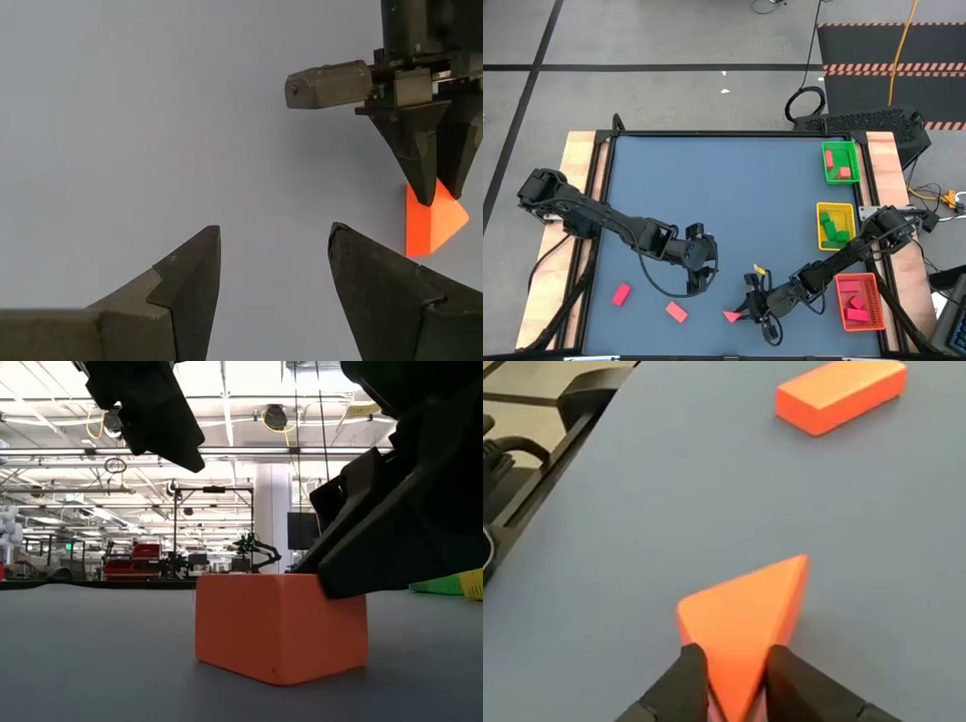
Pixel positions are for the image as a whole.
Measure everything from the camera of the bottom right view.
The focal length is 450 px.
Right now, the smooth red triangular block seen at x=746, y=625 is 1.0 centimetres from the gripper tips.
